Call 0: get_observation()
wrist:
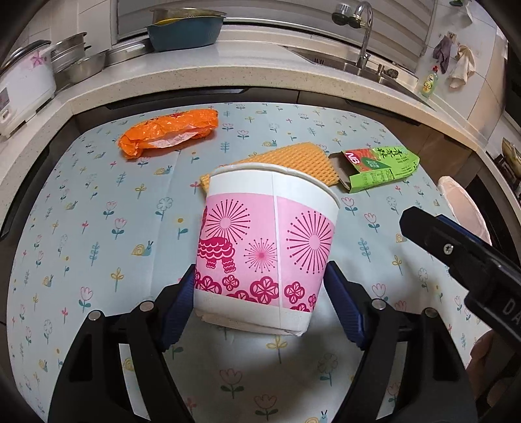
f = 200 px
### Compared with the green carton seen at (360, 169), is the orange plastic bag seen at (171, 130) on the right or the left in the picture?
Left.

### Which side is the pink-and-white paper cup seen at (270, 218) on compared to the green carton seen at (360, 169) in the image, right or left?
Left.

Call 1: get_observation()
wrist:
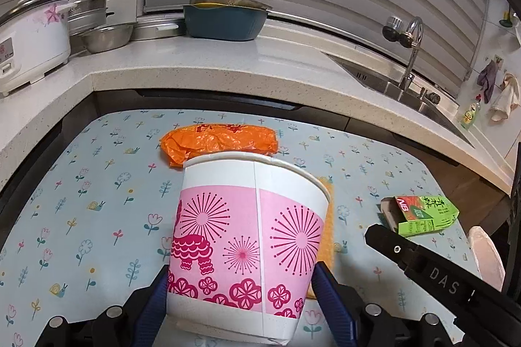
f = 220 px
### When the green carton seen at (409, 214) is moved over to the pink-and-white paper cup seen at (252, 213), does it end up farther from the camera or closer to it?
Closer.

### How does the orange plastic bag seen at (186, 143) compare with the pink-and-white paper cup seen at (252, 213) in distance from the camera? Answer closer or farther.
Farther.

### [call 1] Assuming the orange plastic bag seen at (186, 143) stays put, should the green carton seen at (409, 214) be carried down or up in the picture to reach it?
Up.

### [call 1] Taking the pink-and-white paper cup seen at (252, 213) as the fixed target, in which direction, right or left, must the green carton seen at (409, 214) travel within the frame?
Left.

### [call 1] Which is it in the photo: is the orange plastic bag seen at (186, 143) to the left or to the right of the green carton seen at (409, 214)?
Left.

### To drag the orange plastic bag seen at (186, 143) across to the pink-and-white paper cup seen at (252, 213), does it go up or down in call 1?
Down.

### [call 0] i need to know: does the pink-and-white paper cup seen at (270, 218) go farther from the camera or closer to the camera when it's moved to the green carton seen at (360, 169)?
Farther.

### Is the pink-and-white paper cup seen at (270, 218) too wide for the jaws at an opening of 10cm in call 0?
No.

